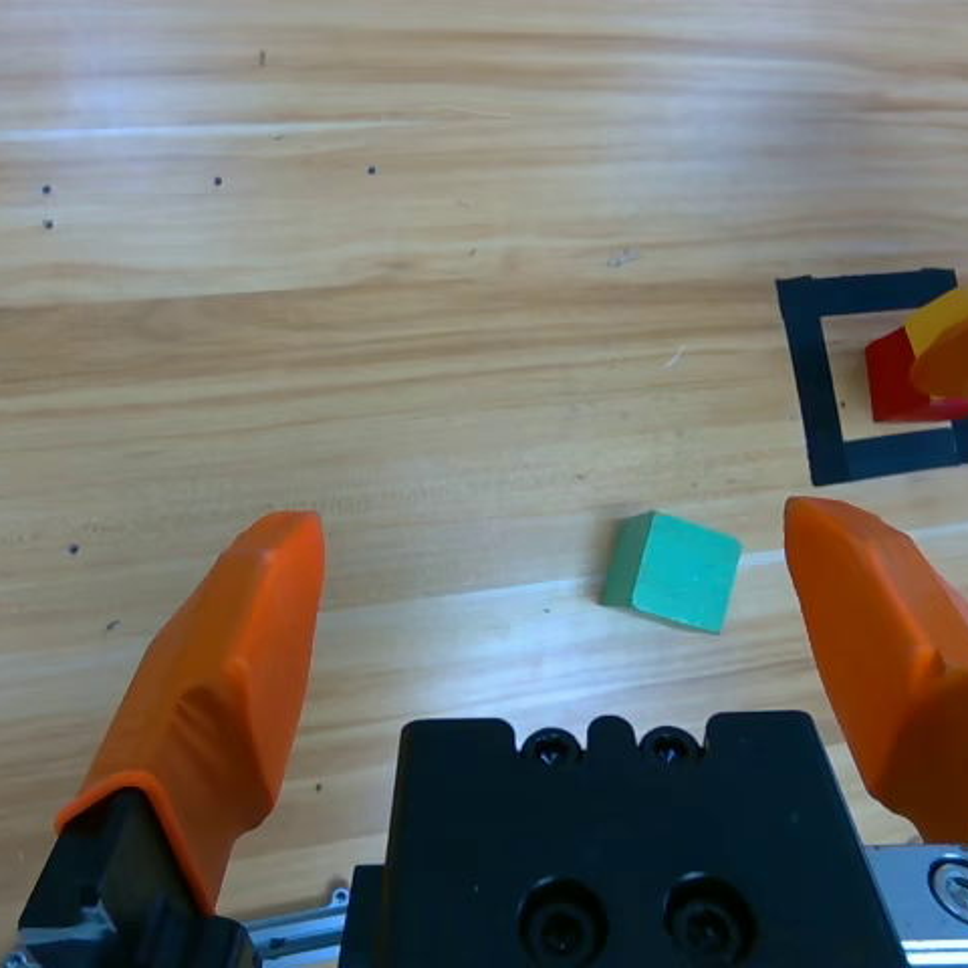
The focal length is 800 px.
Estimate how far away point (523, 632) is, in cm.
34.2
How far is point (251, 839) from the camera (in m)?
0.311
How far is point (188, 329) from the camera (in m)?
0.334
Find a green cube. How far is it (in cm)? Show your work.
Position in the image: (674, 569)
Opposite edges: (615, 553), (732, 585)
Apparent size = √((732 - 615)² + (585 - 553)²) = 121 px
True size ≈ 5.0 cm
Distance = focal length · true size / apparent size = 800 · 5.0 / 121 = 33.1 cm
